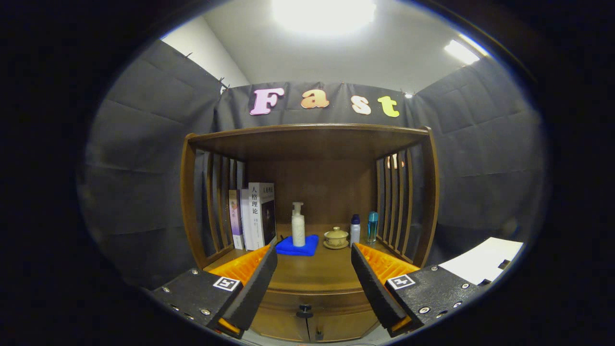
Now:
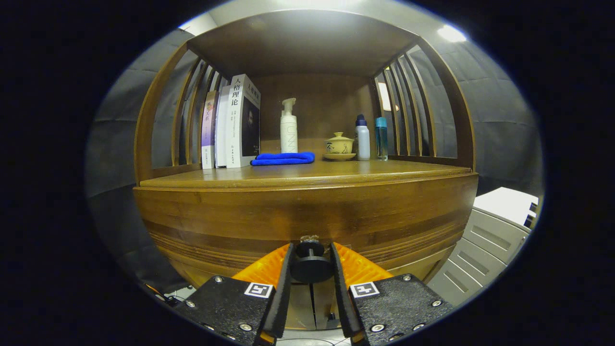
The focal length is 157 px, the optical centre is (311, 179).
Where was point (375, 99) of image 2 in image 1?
[375, 184]
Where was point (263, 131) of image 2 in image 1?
[277, 216]
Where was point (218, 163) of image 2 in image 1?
[247, 248]
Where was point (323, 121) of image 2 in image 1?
[327, 209]
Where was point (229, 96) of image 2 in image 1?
[250, 204]
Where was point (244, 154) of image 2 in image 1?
[266, 244]
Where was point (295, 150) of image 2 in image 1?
[302, 242]
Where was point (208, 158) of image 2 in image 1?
[239, 243]
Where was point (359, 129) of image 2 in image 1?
[353, 227]
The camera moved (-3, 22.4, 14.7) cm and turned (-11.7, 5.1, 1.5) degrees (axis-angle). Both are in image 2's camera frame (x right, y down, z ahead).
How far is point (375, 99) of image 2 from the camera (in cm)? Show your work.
Match in image 1: (375, 184)
Lens distortion: too large to triangulate
Depth ≈ 46.5 cm
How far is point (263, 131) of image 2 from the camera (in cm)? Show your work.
Match in image 1: (277, 216)
Lens distortion: too large to triangulate
Depth ≈ 46.7 cm
